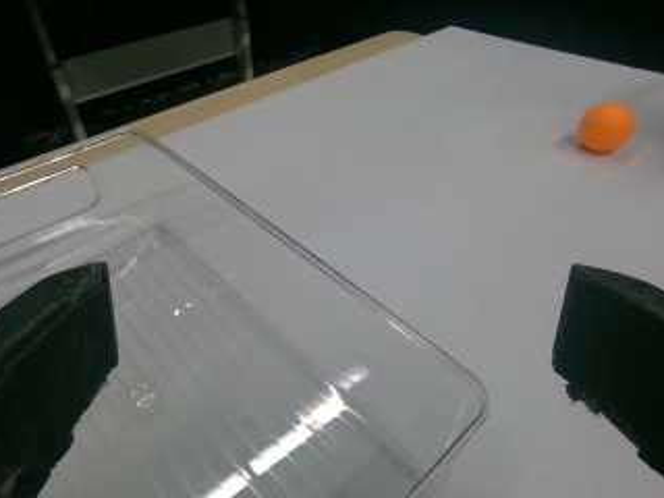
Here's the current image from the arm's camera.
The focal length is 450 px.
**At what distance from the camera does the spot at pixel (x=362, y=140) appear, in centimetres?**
43.3 centimetres.

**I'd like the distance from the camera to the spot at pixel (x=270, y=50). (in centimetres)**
212.3 centimetres.

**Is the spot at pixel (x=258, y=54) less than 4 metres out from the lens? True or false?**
True.

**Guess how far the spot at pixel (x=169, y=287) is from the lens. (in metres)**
0.282 metres.

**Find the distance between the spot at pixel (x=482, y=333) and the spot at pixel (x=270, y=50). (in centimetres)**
214.0 centimetres.

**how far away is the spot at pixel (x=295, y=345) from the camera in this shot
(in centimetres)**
25.3 centimetres.

